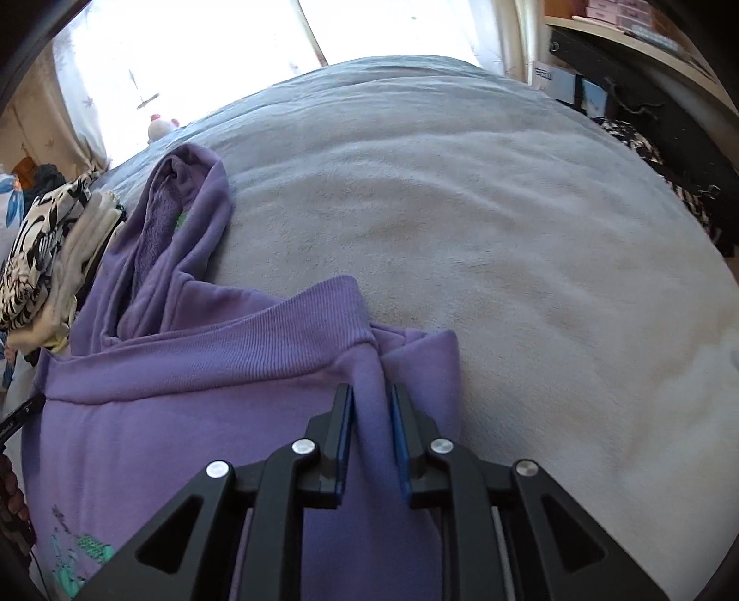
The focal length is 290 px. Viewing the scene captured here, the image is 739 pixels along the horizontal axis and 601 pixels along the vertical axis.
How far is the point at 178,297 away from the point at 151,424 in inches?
3.63

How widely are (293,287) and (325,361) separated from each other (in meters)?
0.077

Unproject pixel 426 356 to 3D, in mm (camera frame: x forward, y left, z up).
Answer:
(131, -26, -18)

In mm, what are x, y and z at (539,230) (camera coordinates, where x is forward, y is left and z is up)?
(184, -131, 67)

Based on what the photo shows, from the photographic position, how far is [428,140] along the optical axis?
0.275 m

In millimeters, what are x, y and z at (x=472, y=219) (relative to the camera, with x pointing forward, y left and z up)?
(198, -78, 75)

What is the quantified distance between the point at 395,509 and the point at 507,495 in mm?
49

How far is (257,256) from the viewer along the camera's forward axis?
211mm

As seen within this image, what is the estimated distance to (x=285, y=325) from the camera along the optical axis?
0.143 m

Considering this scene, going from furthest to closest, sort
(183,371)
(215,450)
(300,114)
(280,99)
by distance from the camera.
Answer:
(280,99), (300,114), (183,371), (215,450)

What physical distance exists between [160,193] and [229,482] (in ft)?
1.141

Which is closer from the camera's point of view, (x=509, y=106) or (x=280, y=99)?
(x=509, y=106)

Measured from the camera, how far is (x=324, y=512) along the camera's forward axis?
9.6 cm

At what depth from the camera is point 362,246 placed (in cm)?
19.7

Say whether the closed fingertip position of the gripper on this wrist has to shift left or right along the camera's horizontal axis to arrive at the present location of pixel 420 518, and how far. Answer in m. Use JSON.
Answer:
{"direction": "right", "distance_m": 0.019}

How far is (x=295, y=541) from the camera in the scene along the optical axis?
46 millimetres

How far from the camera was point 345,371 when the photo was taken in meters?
0.126

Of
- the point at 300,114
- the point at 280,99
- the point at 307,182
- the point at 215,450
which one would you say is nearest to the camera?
the point at 215,450

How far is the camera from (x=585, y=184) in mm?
209

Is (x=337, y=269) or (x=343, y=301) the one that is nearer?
(x=343, y=301)

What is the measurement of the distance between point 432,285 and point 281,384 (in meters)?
0.106

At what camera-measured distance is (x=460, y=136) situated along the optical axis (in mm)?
277

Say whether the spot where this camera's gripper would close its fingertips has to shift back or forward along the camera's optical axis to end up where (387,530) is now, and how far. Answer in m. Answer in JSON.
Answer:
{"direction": "back", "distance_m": 0.041}

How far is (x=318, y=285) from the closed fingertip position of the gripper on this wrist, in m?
0.064

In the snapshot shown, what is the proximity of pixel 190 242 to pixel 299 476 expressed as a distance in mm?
231

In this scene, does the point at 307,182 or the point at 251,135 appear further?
the point at 251,135

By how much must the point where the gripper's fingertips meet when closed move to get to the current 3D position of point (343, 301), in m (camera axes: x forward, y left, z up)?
(0.012, 0.015, 0.045)
